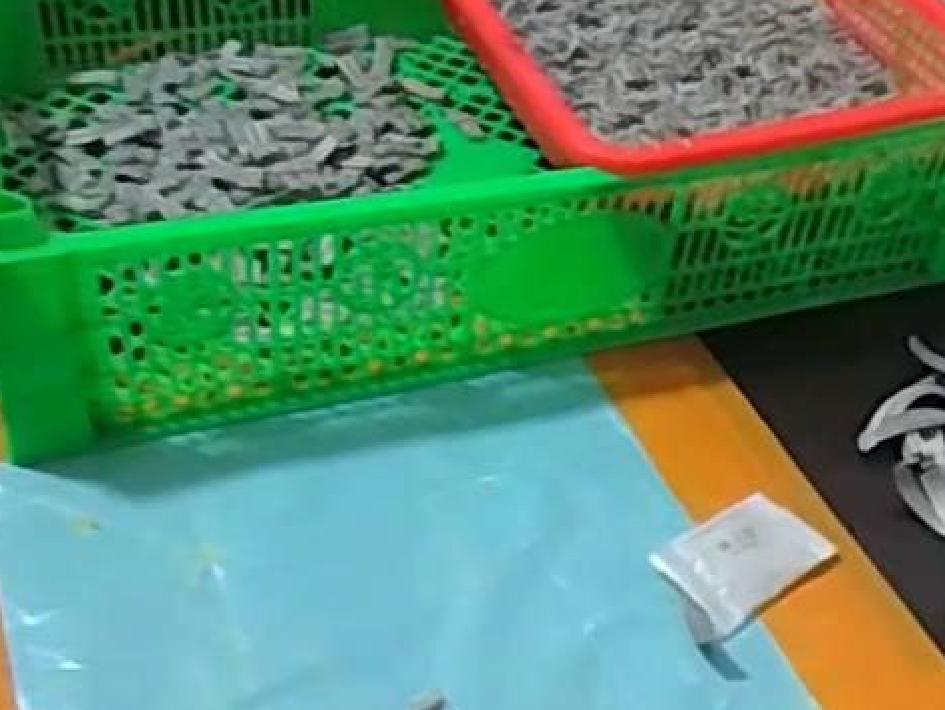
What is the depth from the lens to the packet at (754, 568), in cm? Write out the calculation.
Edges: (691, 635), (830, 542)
Real span across the view ≈ 6.2 cm
Apparent span = sqrt((830 - 691)^2 + (635 - 542)^2) = 167 px
Focal length ≈ 1280 px
Distance = focal length * real span / apparent span = 1280 * 6.2 / 167 = 47.5 cm
